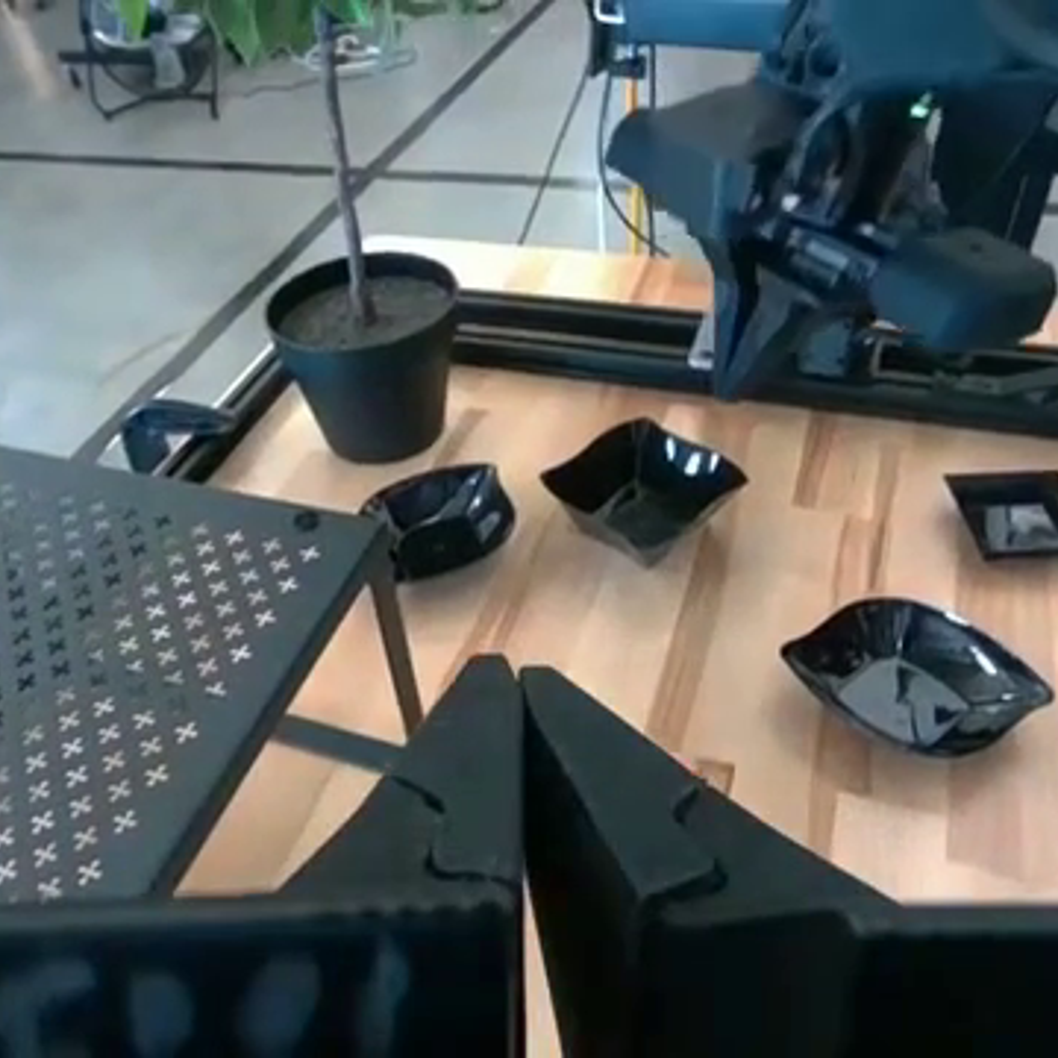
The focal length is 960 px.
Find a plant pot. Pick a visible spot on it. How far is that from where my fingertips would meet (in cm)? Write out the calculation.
Where the fingertips would meet: at (528, 704), depth ≈ 11.0 cm
Plant pot: at (368, 380), depth ≈ 56.8 cm
Forward = object depth - fingertip depth = 56.8 - 11.0 = 45.8 cm
Right of the fingertips ≈ -5.3 cm
Down from the fingertips ≈ -11.2 cm
Straight-line distance = √(forward² + right² + down²) = √(45.8² + (-5.3)² + (-11.2)²) = 47.4 cm
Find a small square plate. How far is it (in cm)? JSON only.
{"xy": [1024, 512], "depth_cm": 50.5}
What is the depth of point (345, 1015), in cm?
3.7
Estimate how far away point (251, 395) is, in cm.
66.8
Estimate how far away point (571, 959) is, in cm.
8.0
